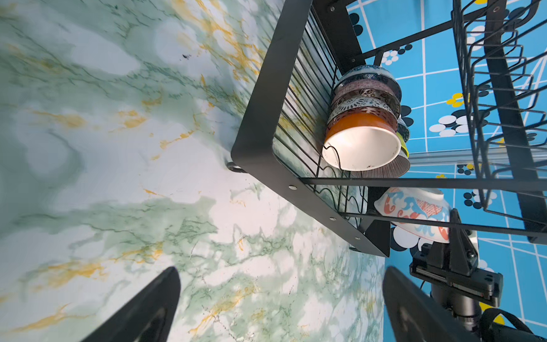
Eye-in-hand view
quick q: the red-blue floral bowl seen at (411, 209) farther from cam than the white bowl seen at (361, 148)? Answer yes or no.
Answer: No
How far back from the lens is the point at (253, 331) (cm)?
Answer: 23.7 centimetres from the camera.
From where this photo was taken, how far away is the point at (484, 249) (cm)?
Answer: Somewhere near 61.9 centimetres.
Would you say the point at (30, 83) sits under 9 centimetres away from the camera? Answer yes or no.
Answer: No
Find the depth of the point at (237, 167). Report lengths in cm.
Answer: 21.9 centimetres from the camera.
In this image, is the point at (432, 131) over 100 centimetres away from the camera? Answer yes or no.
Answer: No
